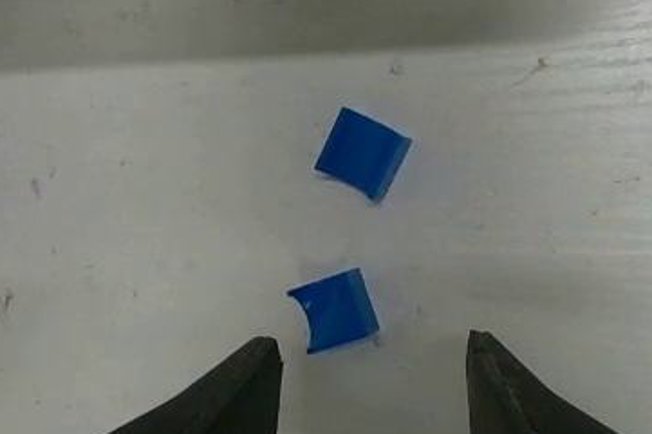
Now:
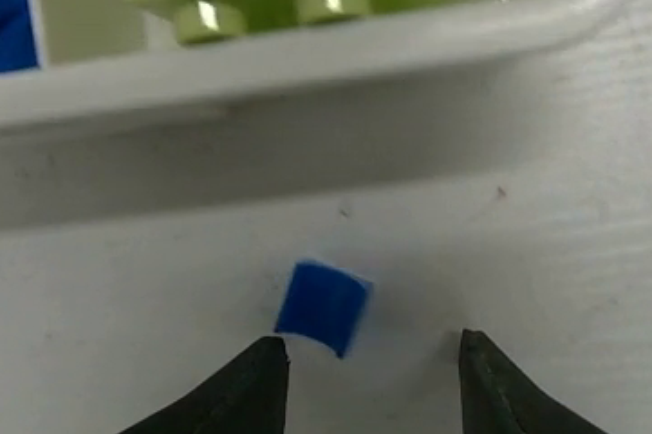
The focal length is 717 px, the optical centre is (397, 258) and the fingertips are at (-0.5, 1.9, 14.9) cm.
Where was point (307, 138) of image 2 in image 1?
out of view
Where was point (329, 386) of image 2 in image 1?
[359, 230]
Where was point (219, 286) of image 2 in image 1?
[271, 129]
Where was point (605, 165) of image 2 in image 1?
[647, 45]
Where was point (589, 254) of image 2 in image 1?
[621, 129]
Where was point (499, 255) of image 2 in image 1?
[534, 122]
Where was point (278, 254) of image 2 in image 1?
[328, 103]
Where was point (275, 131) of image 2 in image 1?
out of view
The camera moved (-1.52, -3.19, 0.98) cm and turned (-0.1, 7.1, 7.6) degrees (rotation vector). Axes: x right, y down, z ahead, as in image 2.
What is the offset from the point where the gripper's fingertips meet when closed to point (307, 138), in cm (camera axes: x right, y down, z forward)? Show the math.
Same point in image 1: out of view, so can't triangulate
Depth by eye ~ 15.2 cm
Right of the camera = (x - centre x) * depth / focal length = (307 - 397) * 15.2 / 717 = -1.9 cm
Down from the camera = (y - centre y) * depth / focal length = (138 - 258) * 15.2 / 717 = -2.5 cm
From the fingertips = (right, down, depth) - fingertips = (-1.9, -2.5, 15.2) - (-0.5, 1.9, 14.9) = (-1.4, -4.4, 0.3) cm
Between the fingers? no
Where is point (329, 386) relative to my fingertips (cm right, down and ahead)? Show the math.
Same point in image 1: (359, 230)
Lens distortion: small
With the camera's turn undone = (359, 230) rotated by (0.1, -7.1, -7.6) degrees = (266, 240)
Shift in y = 240 - 386 = -146 px
Pixels from centre = 240 - 258 = -18 px
Depth = (focal length * move down - pixels from centre * move ahead) / shift = (717 * (-3.19) - (-18) * 0.98) / (-146) = (-2287.23 - (-17.64)) / (-146) = -2269.59 / (-146) = 15.5 cm
Right of the camera = (x - centre x) * depth / focal length = (329 - 397) * 15.5 / 717 = -1.5 cm
Down from the camera = (y - centre y) * depth / focal length = (386 - 258) * 15.5 / 717 = 2.8 cm
From the fingertips = (right, down, depth) - fingertips = (-1.5, 2.8, 15.5) - (-0.5, 1.9, 14.9) = (-1.0, 0.9, 0.6) cm
Between the fingers? yes
